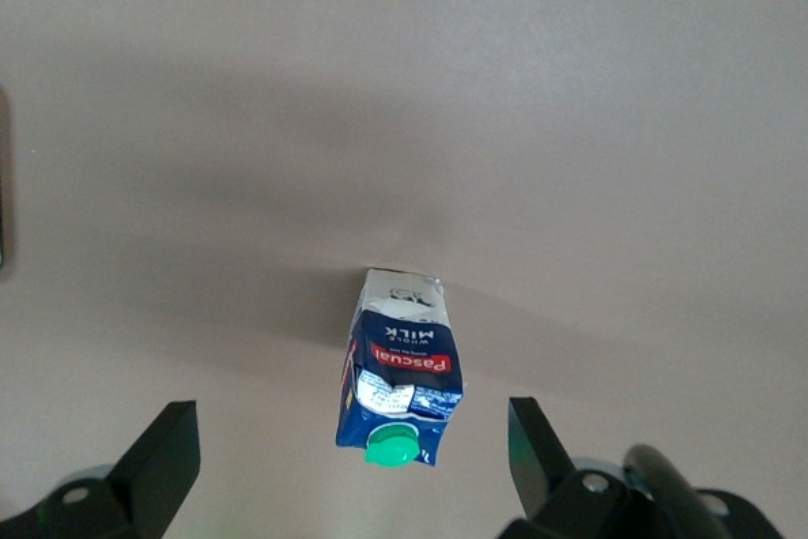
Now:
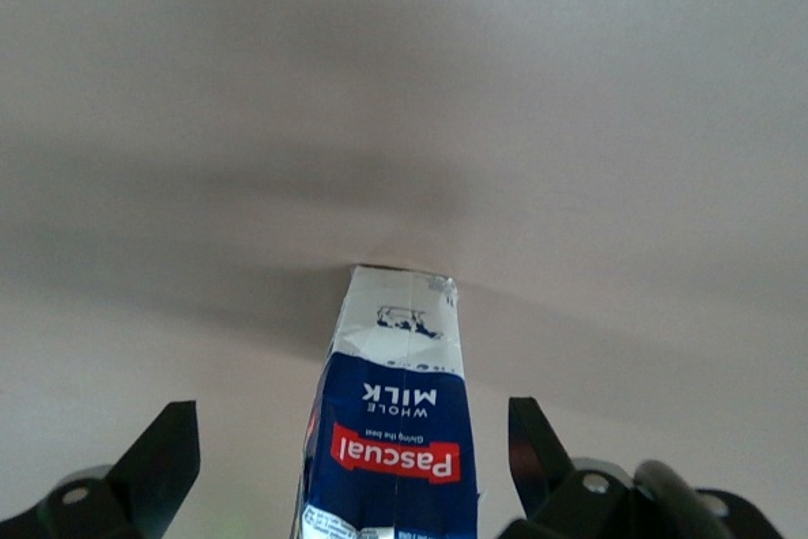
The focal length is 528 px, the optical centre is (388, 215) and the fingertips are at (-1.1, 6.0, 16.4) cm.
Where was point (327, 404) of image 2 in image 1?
[364, 334]
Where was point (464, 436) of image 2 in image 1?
[452, 354]
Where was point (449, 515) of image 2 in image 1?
[445, 385]
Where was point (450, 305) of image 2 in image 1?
[439, 293]
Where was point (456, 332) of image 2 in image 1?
[444, 308]
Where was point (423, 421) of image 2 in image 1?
[426, 346]
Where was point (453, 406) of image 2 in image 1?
[445, 340]
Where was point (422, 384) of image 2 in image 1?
[423, 328]
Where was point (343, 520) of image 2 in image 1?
[384, 380]
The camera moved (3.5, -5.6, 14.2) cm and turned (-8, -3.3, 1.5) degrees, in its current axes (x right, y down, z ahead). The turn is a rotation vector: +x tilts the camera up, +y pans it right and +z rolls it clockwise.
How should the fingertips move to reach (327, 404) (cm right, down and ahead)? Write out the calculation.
Match in image 1: (364, 334)
Lens distortion: small
Corrected for the turn = (364, 334) rotated by (8, 3.3, -1.5) degrees = (397, 259)
Shift in y = 259 − 404 = -145 px
Pixels from centre = 259 − 215 = 44 px
Depth = (focal length × move down − pixels from centre × move ahead) / shift = (528 × (-5.6) − 44 × 14.2) / (-145) = (-2956.8 − 624.8) / (-145) = -3581.6 / (-145) = 24.7 cm
Right of the camera = (x − centre x) × depth / focal length = (327 − 388) × 24.7 / 528 = -2.9 cm
Down from the camera = (y − centre y) × depth / focal length = (404 − 215) × 24.7 / 528 = 8.8 cm
From the fingertips = (right, down, depth) − fingertips = (-2.9, 8.8, 24.7) − (-1.1, 6.0, 16.4) = (-1.8, 2.8, 8.3) cm
If I closed now, would that point be between the fingertips? no
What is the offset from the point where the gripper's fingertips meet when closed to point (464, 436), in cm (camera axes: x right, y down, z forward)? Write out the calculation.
Match in image 1: (452, 354)
Lens distortion: small
Corrected for the turn = (452, 354) rotated by (8, 3.3, -1.5) degrees = (484, 276)
Shift in y = 276 − 436 = -160 px
Pixels from centre = 276 − 215 = 61 px
Depth = (focal length × move down − pixels from centre × move ahead) / shift = (528 × (-5.6) − 61 × 14.2) / (-160) = (-2956.8 − 866.2) / (-160) = -3823 / (-160) = 23.9 cm
Right of the camera = (x − centre x) × depth / focal length = (464 − 388) × 23.9 / 528 = 3.4 cm
Down from the camera = (y − centre y) × depth / focal length = (436 − 215) × 23.9 / 528 = 10.0 cm
From the fingertips = (right, down, depth) − fingertips = (3.4, 10.0, 23.9) − (-1.1, 6.0, 16.4) = (4.5, 4.0, 7.5) cm
If I closed now, would that point be between the fingertips? no
